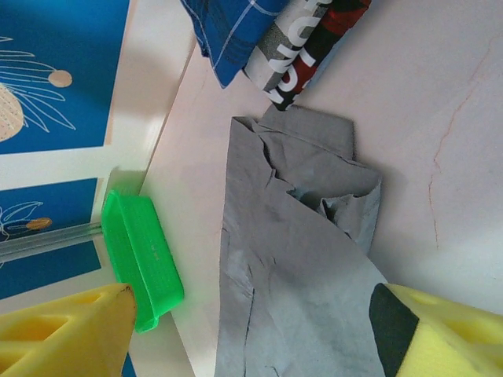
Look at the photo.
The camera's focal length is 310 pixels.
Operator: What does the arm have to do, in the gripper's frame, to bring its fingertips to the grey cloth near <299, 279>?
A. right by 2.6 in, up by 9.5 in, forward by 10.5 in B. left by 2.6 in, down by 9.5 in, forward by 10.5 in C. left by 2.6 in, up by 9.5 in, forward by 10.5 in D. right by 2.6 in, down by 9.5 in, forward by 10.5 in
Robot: D. right by 2.6 in, down by 9.5 in, forward by 10.5 in
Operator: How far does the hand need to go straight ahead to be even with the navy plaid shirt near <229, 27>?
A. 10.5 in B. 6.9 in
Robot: A. 10.5 in
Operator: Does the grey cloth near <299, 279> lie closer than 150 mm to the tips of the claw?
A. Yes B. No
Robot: B. No
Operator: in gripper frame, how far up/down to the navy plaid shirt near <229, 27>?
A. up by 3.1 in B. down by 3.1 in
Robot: A. up by 3.1 in
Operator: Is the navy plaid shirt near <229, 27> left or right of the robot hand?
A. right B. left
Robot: B. left
